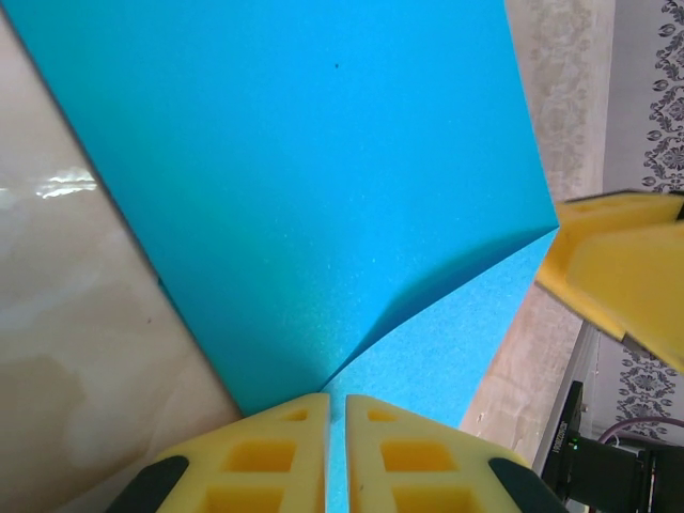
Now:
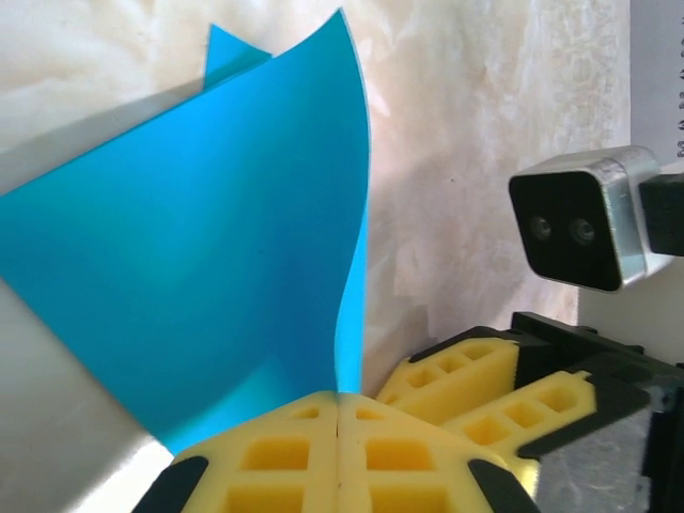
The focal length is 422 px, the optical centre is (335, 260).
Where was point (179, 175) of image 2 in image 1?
out of view
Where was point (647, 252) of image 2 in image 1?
out of view
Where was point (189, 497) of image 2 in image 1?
on the gripper
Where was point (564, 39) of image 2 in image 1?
out of view
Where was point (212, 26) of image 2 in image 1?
out of view
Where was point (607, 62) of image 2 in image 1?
out of view
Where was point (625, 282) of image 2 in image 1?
out of view
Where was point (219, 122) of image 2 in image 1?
out of view
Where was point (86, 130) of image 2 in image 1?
out of view
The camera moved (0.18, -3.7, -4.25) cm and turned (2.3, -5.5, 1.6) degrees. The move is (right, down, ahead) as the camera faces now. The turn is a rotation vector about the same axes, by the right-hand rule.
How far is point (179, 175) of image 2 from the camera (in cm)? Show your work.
Match in image 1: out of view, so can't triangulate
Depth ~ 9.2 cm
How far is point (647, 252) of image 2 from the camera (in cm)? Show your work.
Match in image 1: out of view, so can't triangulate
Depth ~ 10.7 cm
